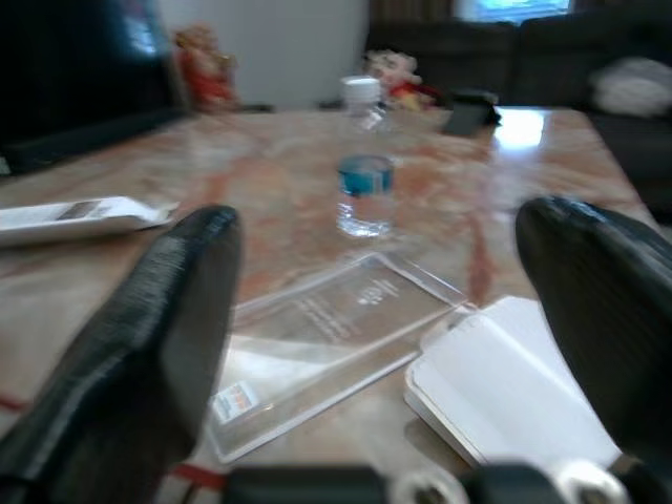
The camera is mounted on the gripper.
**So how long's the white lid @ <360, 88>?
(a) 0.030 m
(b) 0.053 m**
a

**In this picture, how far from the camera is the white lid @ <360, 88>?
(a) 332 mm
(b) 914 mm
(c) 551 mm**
a

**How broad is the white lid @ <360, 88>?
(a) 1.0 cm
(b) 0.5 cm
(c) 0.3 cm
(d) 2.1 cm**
d

